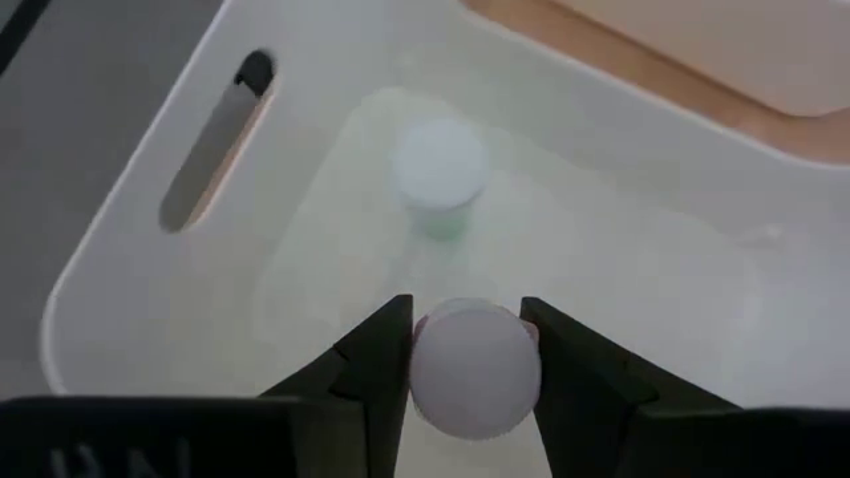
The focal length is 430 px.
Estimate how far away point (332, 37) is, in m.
0.14
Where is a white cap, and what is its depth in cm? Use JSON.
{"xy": [474, 368], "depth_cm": 8.5}
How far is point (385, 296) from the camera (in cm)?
17.1
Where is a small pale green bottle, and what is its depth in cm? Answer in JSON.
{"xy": [441, 167], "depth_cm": 11.3}
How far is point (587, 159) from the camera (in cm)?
16.9
